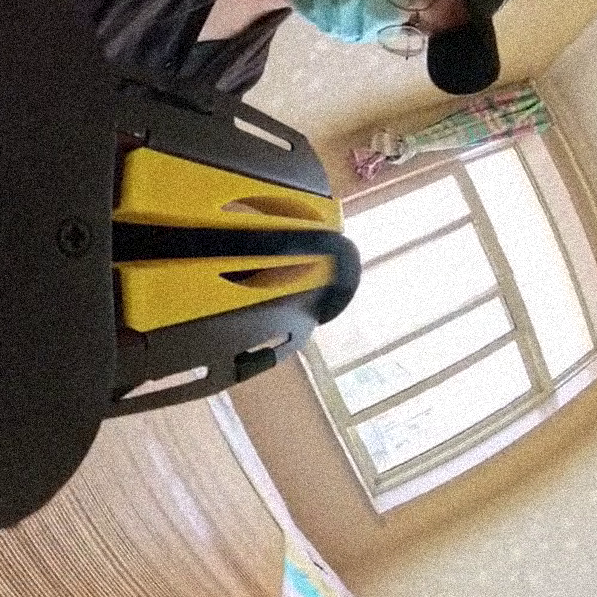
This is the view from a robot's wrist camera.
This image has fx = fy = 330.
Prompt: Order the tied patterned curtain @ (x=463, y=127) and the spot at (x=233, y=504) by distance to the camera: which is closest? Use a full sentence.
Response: Between the tied patterned curtain @ (x=463, y=127) and the spot at (x=233, y=504), the lens is nearest to the spot at (x=233, y=504).

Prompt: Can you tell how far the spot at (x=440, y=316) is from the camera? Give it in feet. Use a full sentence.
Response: The range from the camera to the spot at (x=440, y=316) is 6.1 feet.

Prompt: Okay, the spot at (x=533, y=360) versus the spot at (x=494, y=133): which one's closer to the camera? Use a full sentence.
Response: Of the spot at (x=533, y=360) and the spot at (x=494, y=133), the camera is closer to the spot at (x=494, y=133).

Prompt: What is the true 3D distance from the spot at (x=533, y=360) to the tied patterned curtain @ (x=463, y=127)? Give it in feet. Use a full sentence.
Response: The actual distance between the spot at (x=533, y=360) and the tied patterned curtain @ (x=463, y=127) is close to 5.0 feet.

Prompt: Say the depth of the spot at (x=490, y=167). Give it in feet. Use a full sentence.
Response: In camera coordinates, the spot at (x=490, y=167) has a depth of 6.0 feet.

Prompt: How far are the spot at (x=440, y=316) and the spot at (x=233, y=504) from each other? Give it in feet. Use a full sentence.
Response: Measured point to point, the spot at (x=440, y=316) and the spot at (x=233, y=504) are 4.8 feet apart.

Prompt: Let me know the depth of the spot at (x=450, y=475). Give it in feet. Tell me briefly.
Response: The depth at the spot at (x=450, y=475) is 5.7 feet.

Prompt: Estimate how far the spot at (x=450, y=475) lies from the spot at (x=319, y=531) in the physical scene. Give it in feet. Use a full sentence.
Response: The estimated distance from the spot at (x=450, y=475) to the spot at (x=319, y=531) is 2.7 feet.

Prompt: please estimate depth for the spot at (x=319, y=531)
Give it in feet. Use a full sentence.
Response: Looking through the camera, the spot at (x=319, y=531) is about 5.8 feet away.

